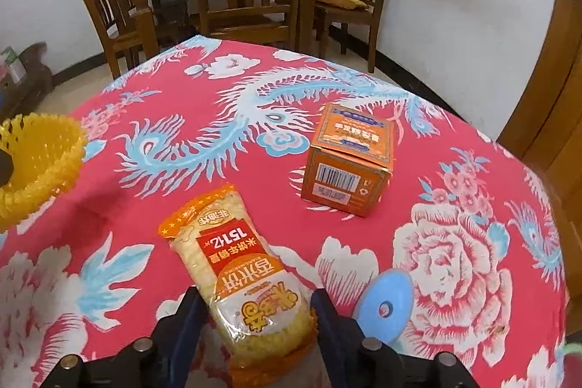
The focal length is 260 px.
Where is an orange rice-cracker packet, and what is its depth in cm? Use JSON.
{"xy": [259, 307], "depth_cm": 10.3}
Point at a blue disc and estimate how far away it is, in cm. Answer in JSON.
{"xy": [383, 309], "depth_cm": 11.9}
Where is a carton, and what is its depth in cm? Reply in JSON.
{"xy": [349, 168], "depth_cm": 12.5}
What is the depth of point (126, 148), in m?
0.195
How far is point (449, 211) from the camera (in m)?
0.155
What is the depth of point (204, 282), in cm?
11.2
